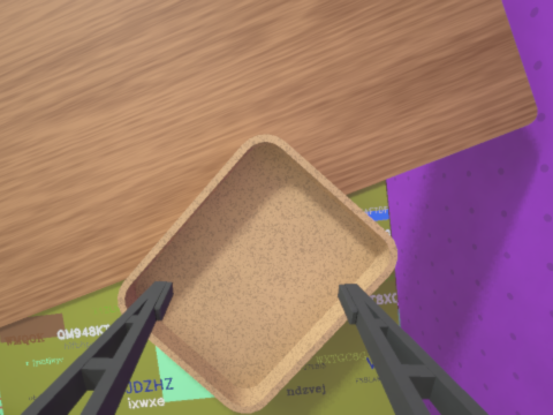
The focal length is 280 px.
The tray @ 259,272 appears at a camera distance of 22.4 centimetres.
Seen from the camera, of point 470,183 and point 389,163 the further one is point 470,183.
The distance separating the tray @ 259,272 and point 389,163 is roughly 13.2 centimetres.
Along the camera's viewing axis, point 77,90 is 20.7 centimetres out.
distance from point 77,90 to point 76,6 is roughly 6.3 centimetres
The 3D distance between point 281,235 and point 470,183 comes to 23.9 centimetres.
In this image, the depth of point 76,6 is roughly 20.3 centimetres.
